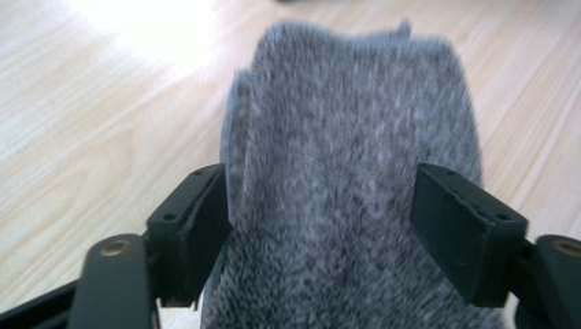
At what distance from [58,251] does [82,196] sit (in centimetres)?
2.7

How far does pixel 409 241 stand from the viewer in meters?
0.095

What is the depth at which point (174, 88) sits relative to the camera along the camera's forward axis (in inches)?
6.77

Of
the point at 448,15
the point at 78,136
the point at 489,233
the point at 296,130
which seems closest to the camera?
the point at 489,233

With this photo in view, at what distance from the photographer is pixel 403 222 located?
98 mm

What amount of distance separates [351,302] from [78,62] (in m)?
0.207

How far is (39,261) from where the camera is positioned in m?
0.135

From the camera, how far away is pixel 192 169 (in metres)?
0.151

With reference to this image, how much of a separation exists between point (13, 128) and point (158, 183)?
0.317ft

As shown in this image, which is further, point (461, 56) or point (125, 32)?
point (125, 32)

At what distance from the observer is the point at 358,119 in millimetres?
123

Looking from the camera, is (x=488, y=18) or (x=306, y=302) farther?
(x=488, y=18)

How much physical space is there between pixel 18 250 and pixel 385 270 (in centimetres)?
16.3

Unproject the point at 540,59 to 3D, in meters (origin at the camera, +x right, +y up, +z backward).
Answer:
(0.140, 0.059, -0.165)

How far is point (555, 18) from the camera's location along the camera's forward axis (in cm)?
17.7

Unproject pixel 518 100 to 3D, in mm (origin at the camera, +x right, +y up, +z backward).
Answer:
(120, 34, -155)

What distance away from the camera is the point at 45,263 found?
135 millimetres

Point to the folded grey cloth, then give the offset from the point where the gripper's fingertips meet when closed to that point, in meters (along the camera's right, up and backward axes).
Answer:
(350, 170), offset (0.012, 0.005, 0.004)
